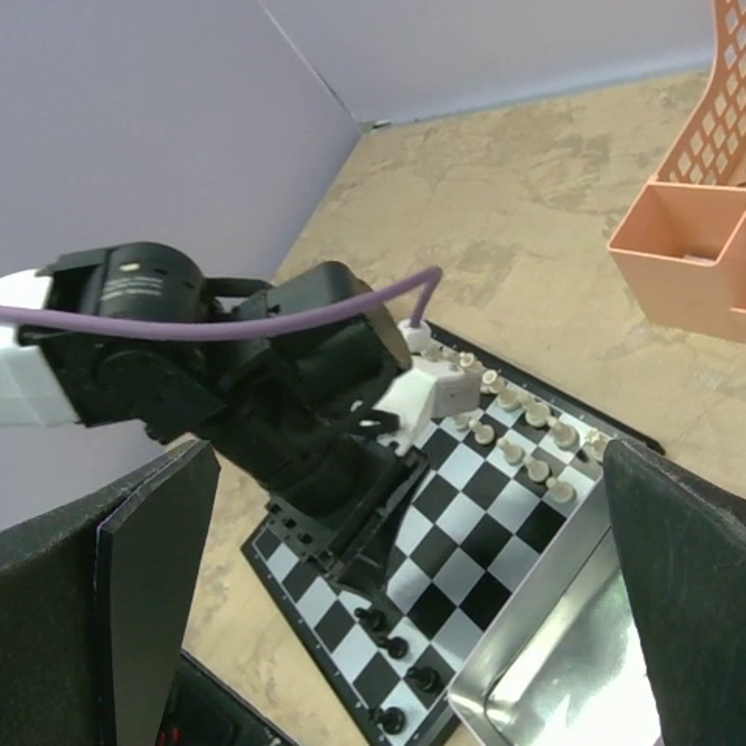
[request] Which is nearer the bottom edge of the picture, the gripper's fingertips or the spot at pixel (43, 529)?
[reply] The spot at pixel (43, 529).
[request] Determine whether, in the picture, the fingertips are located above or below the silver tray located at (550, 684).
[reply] Above.
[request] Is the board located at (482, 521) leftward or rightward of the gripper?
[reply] Right.
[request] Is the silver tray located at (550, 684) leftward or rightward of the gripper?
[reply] Right.
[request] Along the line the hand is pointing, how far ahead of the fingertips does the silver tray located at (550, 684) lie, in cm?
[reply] Approximately 3.5 cm.
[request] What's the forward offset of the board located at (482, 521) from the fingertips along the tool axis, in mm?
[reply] Approximately 152 mm.
